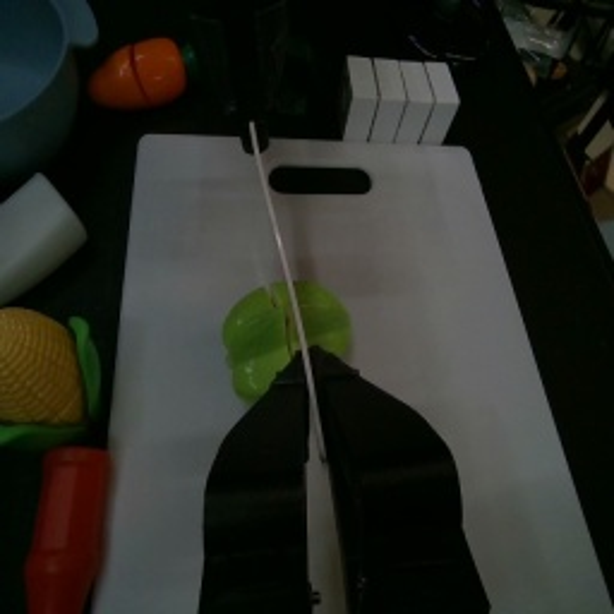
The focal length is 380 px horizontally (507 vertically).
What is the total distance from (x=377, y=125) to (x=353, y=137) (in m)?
0.021

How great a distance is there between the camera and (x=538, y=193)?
33.1 cm

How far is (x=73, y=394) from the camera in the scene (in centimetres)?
17.6

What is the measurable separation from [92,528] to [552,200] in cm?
38.5

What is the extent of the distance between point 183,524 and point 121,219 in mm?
159

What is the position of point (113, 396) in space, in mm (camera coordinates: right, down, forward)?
(-112, 38, 215)

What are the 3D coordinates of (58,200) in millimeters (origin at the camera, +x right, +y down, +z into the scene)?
(-151, -50, 226)

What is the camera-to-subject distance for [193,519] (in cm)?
19.9

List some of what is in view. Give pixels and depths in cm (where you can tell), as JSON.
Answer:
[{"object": "white cutting board", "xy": [456, 363], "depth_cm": 25.7}, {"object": "red vegetable", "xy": [70, 516], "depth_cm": 17.0}, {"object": "white blade", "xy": [279, 243]}, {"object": "white bottle", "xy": [29, 233], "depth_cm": 21.8}, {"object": "starfruit", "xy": [257, 344], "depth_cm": 20.4}, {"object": "orange fruit", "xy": [142, 75], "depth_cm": 27.9}]

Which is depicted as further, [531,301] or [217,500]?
[531,301]

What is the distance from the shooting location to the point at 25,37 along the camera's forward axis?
10.85 inches

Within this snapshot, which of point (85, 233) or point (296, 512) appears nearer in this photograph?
point (296, 512)

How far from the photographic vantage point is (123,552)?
7.42 inches

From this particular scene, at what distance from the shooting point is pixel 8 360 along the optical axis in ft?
0.487

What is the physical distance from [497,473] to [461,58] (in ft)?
0.993

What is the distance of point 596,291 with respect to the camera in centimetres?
30.0

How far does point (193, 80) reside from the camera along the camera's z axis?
0.309 m
